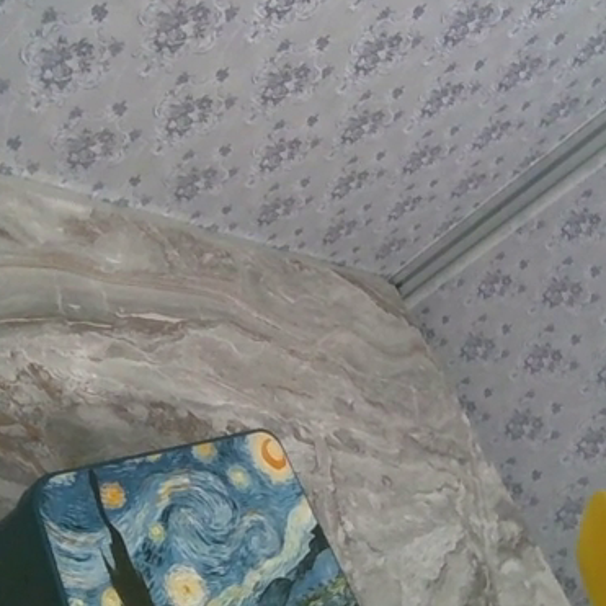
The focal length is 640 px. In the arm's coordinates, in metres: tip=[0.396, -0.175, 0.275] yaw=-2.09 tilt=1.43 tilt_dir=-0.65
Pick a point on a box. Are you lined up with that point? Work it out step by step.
Box: at (191, 564)
Spot straight below the gripper: below the image
Offset right in the image ≈ 0.118 m
Offset up in the image ≈ 0.112 m
Image right, in the arm's axes = (cos(yaw), sin(yaw)) = (cos(-2.09), sin(-2.09)) = (-0.496, -0.868)
Image up, in the arm's axes = (-sin(yaw), cos(yaw)) = (0.868, -0.496)
Move = offset right * image right + offset up * image up = 0.118 * (-0.496, -0.868) + 0.112 * (0.868, -0.496) = (0.039, -0.158) m
Goal = tip + move = (0.396, -0.175) + (0.039, -0.158) = (0.435, -0.333) m
Distance to move = sqrt(0.039^2 + (-0.158)^2) = 0.163 m
Lined up (within 0.02 m)? 0.163 >= 0.02, so no
